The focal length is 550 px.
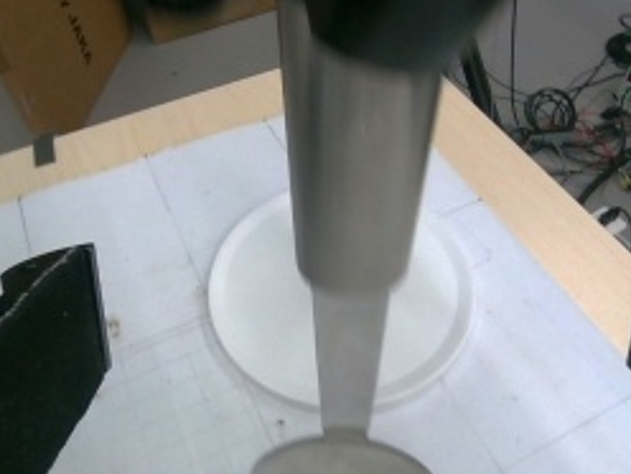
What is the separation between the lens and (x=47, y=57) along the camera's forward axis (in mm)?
1323

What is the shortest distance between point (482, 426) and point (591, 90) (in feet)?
4.973

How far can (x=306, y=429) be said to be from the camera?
37.4 centimetres

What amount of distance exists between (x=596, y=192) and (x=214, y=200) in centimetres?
117.0

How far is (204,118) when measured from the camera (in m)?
0.599

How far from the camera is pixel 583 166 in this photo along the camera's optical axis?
4.654 ft

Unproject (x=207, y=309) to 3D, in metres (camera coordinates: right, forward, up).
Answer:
(-0.085, 0.433, -0.057)

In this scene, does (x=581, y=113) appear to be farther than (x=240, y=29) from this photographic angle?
No

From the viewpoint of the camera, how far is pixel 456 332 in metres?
0.405

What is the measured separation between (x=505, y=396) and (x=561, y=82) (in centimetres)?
151.2

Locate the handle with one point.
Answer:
(357, 128)

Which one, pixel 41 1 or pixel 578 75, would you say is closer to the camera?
pixel 41 1

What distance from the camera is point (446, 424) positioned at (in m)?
0.375

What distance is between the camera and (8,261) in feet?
1.528

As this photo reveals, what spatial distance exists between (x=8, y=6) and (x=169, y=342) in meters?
1.105

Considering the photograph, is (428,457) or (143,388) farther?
(143,388)

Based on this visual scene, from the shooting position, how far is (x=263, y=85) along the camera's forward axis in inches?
24.93

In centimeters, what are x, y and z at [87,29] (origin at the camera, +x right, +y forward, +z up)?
(-63.2, 152.1, 57.5)
